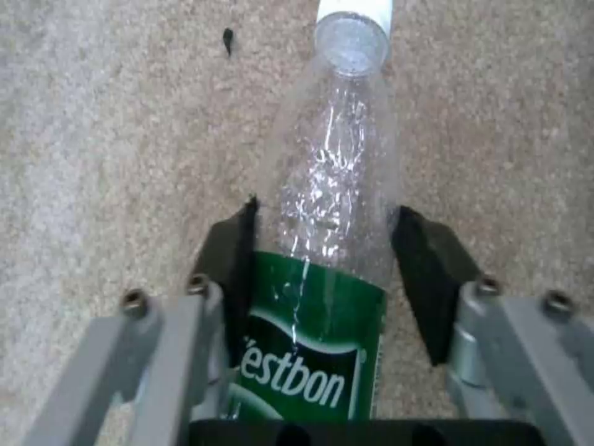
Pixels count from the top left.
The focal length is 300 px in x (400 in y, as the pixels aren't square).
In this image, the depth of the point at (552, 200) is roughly 153 millimetres.
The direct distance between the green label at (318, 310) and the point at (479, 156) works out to 116 millimetres.
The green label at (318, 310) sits 100 millimetres from the camera.
